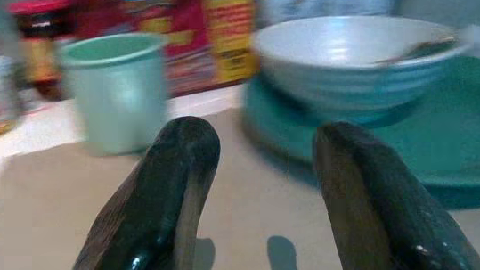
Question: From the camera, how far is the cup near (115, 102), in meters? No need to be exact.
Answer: 0.26

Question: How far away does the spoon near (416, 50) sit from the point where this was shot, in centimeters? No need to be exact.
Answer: 31

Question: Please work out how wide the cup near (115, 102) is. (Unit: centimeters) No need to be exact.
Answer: 8

